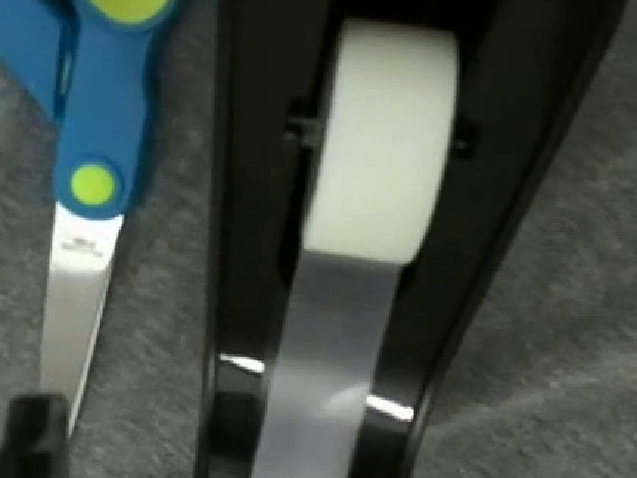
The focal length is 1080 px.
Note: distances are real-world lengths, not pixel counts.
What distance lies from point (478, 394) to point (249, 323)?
0.087m

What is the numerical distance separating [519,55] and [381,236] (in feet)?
0.122

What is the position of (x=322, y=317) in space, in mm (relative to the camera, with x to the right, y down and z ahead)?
(0, 15, 211)

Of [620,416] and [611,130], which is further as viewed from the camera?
[620,416]

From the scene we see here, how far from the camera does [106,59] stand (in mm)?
233

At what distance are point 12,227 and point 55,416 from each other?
129mm

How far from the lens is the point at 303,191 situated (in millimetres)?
204

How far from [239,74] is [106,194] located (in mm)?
69

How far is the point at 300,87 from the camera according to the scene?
0.190m

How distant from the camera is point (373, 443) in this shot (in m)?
0.225

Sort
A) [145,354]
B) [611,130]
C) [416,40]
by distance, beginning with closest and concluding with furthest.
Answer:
[416,40]
[611,130]
[145,354]

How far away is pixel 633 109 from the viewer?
25.2 cm

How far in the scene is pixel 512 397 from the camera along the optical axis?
283 mm

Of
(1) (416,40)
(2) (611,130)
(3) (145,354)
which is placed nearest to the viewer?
(1) (416,40)

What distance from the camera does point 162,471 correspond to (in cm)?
29.0

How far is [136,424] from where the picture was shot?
28.5cm

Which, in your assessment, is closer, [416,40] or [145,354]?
[416,40]

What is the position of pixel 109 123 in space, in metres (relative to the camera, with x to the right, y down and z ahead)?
(-0.047, -0.026, 0.239)

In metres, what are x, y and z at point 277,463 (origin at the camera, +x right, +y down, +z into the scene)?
(-0.008, 0.045, 0.216)

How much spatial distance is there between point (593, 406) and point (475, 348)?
3.4cm

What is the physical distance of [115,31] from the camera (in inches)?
9.04

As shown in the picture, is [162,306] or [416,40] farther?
[162,306]
